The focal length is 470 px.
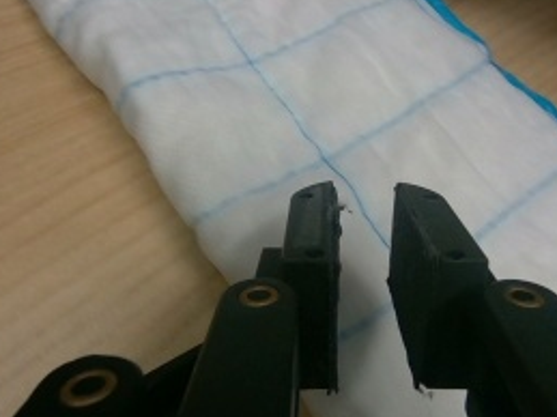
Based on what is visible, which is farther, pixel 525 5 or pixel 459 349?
pixel 525 5

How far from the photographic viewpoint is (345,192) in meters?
0.15

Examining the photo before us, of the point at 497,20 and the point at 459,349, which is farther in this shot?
the point at 497,20

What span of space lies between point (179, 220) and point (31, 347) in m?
0.05

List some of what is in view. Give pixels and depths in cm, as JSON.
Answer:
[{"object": "cloth", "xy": [317, 89], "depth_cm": 17.0}]

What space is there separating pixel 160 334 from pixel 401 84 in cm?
12.3

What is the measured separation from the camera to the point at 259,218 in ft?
0.46

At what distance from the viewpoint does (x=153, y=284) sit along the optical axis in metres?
0.13

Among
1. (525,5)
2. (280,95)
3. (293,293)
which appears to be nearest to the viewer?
(293,293)

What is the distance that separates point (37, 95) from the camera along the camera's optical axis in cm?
15.7

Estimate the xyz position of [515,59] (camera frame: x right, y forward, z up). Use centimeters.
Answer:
(10.1, 19.0, 6.4)

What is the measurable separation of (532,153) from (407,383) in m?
0.10

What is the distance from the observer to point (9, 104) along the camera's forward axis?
154 millimetres

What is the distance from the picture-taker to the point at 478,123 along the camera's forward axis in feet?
0.55

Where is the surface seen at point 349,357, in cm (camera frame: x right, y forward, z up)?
(1.8, 11.5, -3.7)

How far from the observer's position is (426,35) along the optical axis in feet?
0.63

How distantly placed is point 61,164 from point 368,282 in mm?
97

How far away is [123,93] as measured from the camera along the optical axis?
154 mm
